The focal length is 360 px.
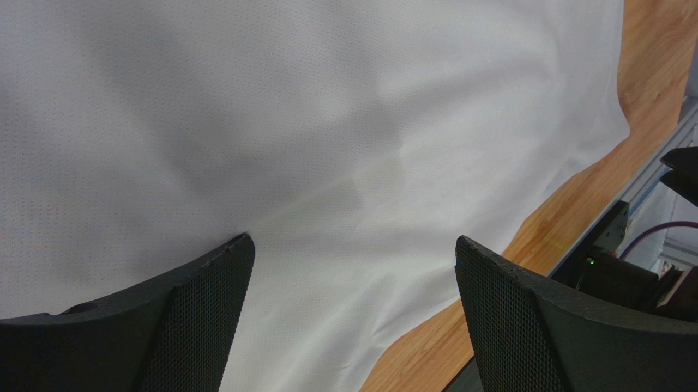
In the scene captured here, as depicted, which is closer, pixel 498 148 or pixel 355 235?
pixel 355 235

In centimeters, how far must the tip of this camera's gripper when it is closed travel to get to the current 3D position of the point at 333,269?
4.3

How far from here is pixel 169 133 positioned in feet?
0.396

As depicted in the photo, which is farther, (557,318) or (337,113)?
(337,113)

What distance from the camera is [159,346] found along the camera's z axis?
0.079 metres

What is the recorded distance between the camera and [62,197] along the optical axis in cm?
10.9

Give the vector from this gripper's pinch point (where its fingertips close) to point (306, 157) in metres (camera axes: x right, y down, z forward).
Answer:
(-0.020, -0.038, 0.006)

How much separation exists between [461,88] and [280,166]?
0.114m

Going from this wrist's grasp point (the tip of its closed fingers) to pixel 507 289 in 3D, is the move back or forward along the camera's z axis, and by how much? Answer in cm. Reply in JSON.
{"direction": "back", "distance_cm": 5.2}

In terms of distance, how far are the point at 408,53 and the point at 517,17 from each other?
0.286ft

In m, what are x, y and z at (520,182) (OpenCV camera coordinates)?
(0.128, -0.013, 0.270)

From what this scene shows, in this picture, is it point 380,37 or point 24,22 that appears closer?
point 24,22

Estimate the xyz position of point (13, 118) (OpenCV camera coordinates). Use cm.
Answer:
(-9.4, -2.2, 9.7)

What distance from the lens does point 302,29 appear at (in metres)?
0.135

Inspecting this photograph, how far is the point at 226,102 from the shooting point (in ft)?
0.420

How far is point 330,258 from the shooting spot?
183 mm

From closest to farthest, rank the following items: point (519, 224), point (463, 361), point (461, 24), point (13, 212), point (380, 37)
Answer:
point (13, 212) → point (380, 37) → point (461, 24) → point (519, 224) → point (463, 361)

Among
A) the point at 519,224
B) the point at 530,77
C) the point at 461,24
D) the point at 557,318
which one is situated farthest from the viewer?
the point at 519,224

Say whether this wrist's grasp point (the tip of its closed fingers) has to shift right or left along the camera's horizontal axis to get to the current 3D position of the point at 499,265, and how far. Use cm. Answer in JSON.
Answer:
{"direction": "right", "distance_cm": 4.5}

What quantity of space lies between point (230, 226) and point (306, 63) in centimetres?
7.3

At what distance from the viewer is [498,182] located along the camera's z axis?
0.251 m

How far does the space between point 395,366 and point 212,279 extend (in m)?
0.190

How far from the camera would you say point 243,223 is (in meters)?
0.148

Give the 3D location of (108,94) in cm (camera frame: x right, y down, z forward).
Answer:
(-7.5, -3.2, 10.7)

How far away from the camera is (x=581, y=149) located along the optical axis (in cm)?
31.4

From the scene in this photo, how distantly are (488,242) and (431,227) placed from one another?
7.6 centimetres

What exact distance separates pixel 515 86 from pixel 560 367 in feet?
0.645
